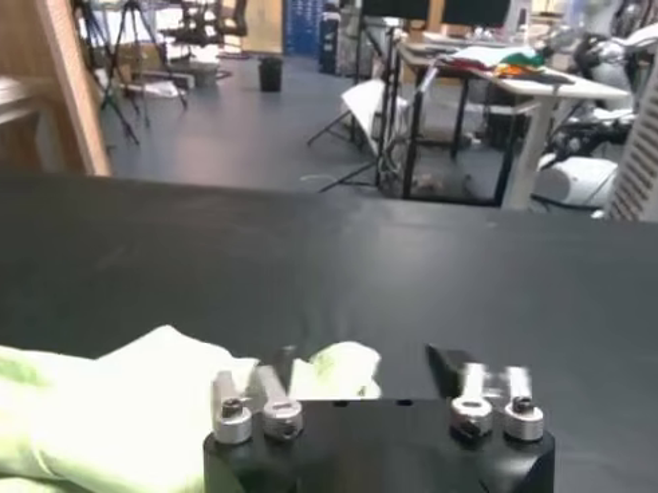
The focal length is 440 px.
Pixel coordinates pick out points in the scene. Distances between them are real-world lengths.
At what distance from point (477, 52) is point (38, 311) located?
5.684 feet

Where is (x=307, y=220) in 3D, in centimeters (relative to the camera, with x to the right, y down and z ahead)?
(-2.3, -2.8, 48.0)

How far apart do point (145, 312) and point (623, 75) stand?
256.2 cm

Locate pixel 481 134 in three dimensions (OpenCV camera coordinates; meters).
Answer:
(1.249, -0.913, 3.570)

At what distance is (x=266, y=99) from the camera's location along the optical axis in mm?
4537

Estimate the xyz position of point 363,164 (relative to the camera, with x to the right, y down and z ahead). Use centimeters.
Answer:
(23.8, -55.7, 299.2)

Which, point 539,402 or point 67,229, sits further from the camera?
point 67,229

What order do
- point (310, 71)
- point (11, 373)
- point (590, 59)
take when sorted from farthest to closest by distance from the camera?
point (310, 71) → point (590, 59) → point (11, 373)

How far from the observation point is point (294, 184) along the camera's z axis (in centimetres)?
264.2

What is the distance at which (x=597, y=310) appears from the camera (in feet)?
1.189

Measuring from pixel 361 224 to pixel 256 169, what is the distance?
243.9cm

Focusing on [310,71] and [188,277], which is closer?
[188,277]

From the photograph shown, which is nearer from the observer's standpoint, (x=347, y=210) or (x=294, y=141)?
(x=347, y=210)

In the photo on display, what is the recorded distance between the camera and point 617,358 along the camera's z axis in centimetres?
31.3

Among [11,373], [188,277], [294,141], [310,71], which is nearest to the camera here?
[11,373]

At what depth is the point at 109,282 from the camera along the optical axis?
0.370 meters

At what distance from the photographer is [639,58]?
2072 mm

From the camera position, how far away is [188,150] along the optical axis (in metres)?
3.092

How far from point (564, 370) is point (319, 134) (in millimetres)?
3220

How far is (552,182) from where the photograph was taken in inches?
96.84

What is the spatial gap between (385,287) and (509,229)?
0.626ft

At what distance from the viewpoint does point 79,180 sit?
54.5cm

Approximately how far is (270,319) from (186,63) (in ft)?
18.480
